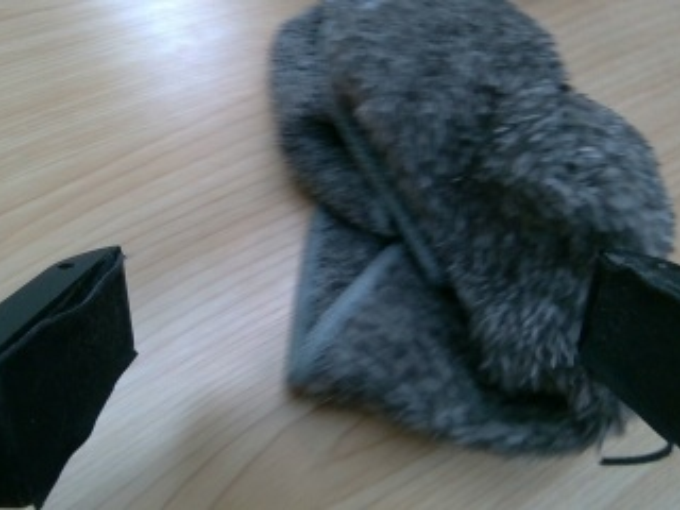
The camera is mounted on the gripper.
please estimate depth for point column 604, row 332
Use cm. Around 7.9 centimetres.
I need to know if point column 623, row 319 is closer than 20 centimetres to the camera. Yes
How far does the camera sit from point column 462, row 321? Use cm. Estimated at 12.6 centimetres.
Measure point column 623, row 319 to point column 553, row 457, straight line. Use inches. 2.9 inches or so.
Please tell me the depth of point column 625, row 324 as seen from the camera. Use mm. Depth: 76 millimetres.
